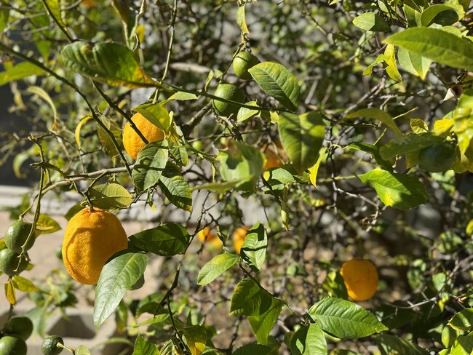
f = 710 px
Input: Relative to the camera, is the green leaf at (x=106, y=64) nearer than the citrus fruit at (x=91, y=243)?
Output: yes
Input: Which one is farther, camera-wise: the spot at (x=170, y=233) or the spot at (x=297, y=132)?
Output: the spot at (x=170, y=233)
Input: What's the distance from my viewpoint to the green unripe lemon at (x=436, y=158)? Roughly is fine.
Output: roughly 651 millimeters
Input: What's the distance to the spot at (x=84, y=233) from the camera position? Roughly is fine.
Output: roughly 746 millimeters
Input: Depth to the spot at (x=4, y=255), please. Roughly is fine.
Output: roughly 816 millimeters
Input: The green leaf at (x=106, y=64) to the spot at (x=4, y=255), how far? Roughly is fine.
Output: roughly 336 millimeters
